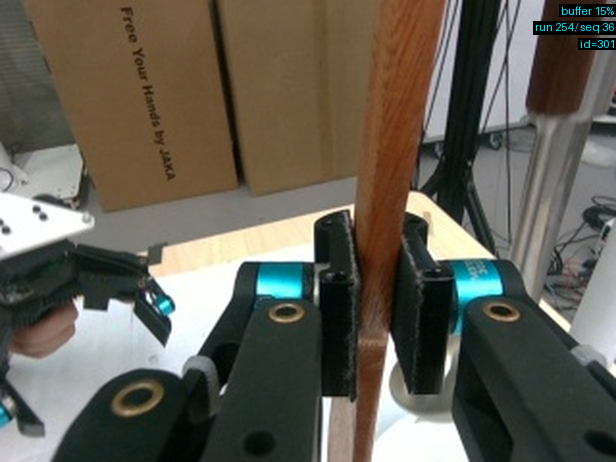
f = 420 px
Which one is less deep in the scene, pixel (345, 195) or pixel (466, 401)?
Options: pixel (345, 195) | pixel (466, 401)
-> pixel (466, 401)
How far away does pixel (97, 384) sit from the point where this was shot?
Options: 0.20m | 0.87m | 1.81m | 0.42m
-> 0.42m
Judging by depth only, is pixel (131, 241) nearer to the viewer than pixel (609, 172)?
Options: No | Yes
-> Yes
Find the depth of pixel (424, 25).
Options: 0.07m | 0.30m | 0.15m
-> 0.07m
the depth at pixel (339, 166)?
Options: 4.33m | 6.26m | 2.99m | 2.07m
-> 2.07m
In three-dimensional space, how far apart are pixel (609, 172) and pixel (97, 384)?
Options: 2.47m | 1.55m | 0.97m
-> 2.47m
